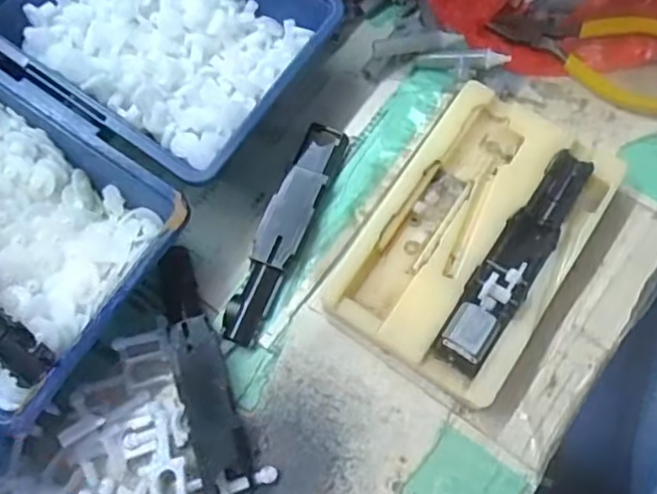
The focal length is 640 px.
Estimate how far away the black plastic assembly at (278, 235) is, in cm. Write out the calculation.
Endpoints: (332, 128), (229, 341)
Actual size ~ 11.7 cm
Size in the image = sqrt((332 - 229)**2 + (341 - 128)**2) = 237 px
Depth = focal length * actual size / size in the image = 640 * 11.7 / 237 = 31.6 cm
